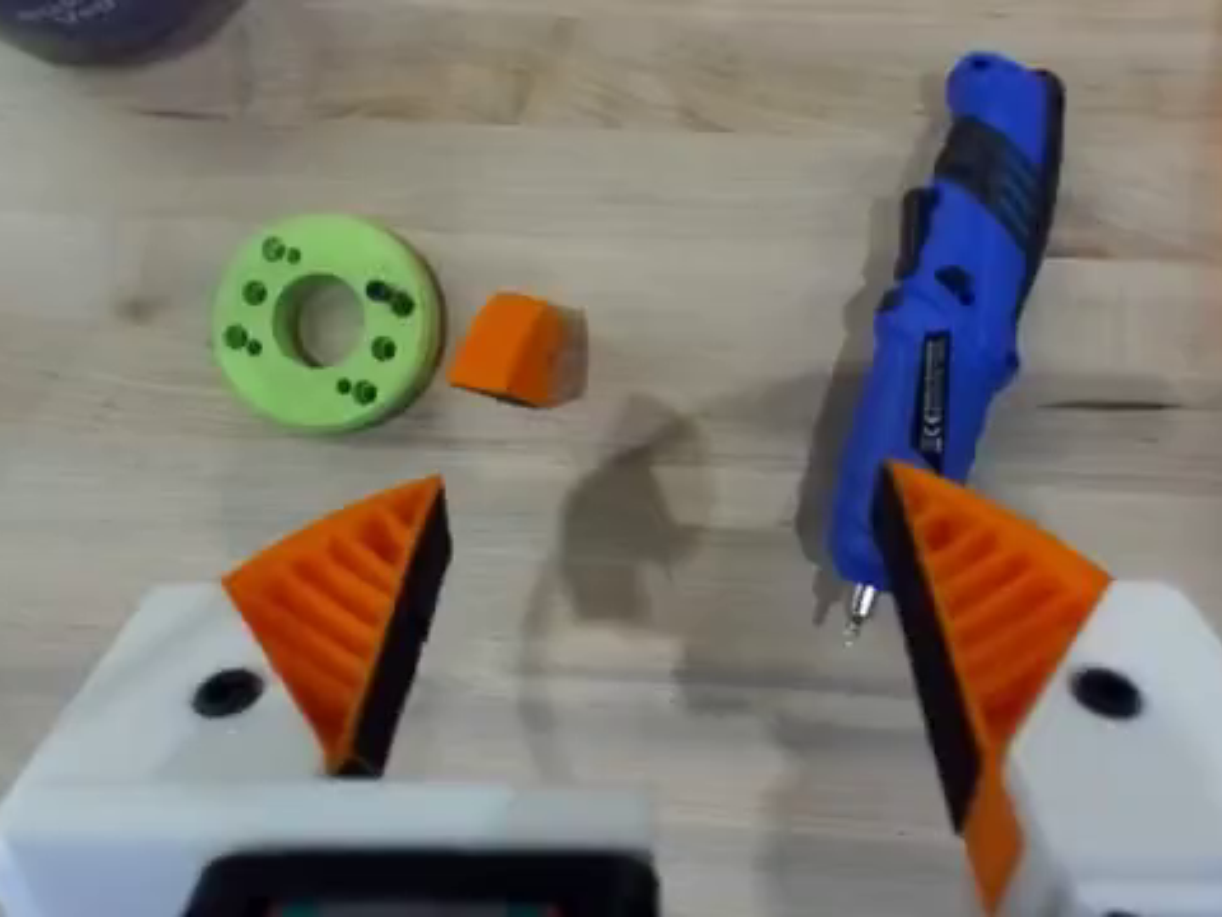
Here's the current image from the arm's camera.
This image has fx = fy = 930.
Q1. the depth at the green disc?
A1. 373 mm.

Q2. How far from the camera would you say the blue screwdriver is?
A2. 339 mm.

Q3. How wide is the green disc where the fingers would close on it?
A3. 91 mm.

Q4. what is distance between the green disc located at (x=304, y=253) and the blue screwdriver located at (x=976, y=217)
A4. 259 mm.

